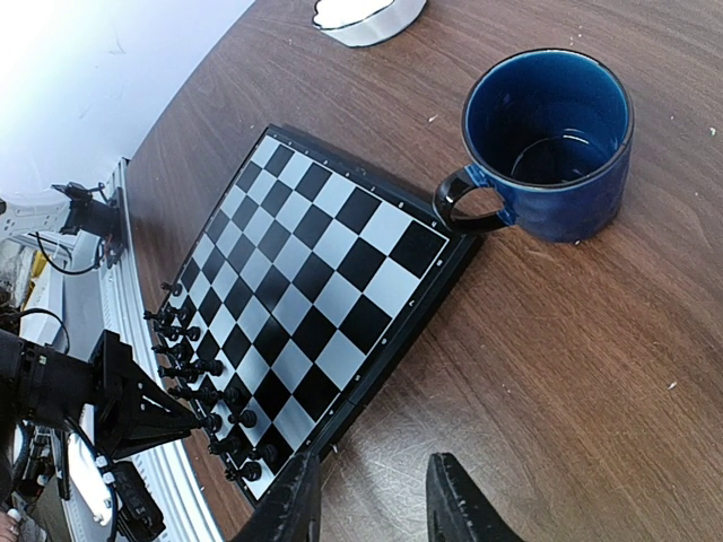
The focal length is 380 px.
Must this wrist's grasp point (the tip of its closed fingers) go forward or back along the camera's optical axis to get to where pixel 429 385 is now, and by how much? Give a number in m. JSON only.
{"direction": "forward", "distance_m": 0.152}

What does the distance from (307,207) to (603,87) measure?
0.245m

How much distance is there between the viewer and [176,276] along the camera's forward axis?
419 mm

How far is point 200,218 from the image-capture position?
0.450 m

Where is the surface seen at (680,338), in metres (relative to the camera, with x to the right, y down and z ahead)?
(0.181, 0.040, 0.168)

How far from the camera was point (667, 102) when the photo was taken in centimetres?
19.9

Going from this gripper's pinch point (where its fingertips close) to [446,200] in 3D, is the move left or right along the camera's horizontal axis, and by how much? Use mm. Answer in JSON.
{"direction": "right", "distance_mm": 39}

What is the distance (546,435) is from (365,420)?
0.126m

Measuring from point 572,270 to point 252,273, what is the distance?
0.863ft

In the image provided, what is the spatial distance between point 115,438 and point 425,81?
0.384 meters

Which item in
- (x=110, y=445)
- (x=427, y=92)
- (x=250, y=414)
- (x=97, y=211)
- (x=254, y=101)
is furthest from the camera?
(x=97, y=211)

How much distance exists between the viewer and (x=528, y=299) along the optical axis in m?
0.226

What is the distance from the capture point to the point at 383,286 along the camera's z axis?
0.868 ft

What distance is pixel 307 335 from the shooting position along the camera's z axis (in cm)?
28.7

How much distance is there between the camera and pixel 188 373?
0.339 metres

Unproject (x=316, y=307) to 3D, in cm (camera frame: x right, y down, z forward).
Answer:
(-3.8, 3.0, 29.0)

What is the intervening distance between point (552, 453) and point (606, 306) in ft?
0.304

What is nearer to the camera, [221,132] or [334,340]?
[334,340]

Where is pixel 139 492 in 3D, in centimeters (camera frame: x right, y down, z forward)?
(-14.2, 14.0, 18.2)

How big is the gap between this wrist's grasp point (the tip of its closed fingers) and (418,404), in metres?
0.160

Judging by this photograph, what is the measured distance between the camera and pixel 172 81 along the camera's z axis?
0.686m

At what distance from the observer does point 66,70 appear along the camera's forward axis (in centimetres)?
53.6

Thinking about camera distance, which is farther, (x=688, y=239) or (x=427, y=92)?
(x=427, y=92)

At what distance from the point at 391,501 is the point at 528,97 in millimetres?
277

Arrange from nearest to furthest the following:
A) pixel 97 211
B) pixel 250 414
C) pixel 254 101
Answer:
pixel 250 414 → pixel 254 101 → pixel 97 211

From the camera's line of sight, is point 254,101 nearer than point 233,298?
No

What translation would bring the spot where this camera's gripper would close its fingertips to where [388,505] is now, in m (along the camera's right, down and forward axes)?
(0.013, 0.110, 0.140)
